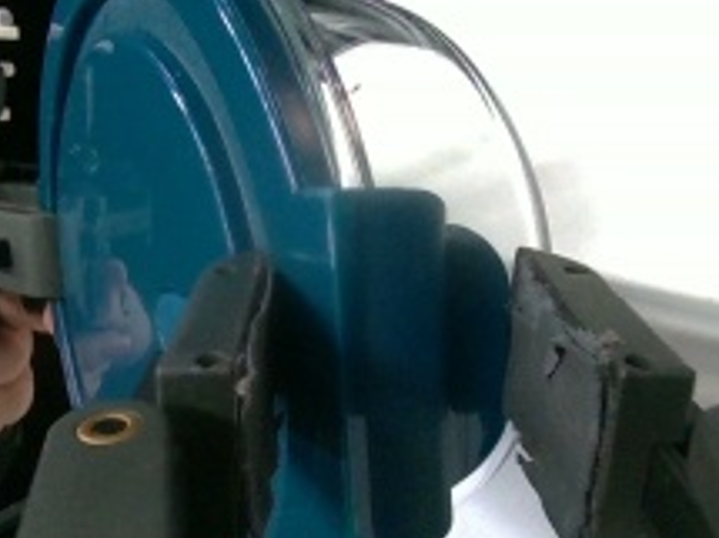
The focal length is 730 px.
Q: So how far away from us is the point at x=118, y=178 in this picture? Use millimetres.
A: Roughly 189 mm from the viewpoint.
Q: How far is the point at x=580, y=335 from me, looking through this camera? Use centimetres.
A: Around 8.1 cm.
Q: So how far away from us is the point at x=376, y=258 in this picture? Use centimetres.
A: 11.8 cm.
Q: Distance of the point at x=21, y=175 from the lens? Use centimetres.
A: Around 27.9 cm.
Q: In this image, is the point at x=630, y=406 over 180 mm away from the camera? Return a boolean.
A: False
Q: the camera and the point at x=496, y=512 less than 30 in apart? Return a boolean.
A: True
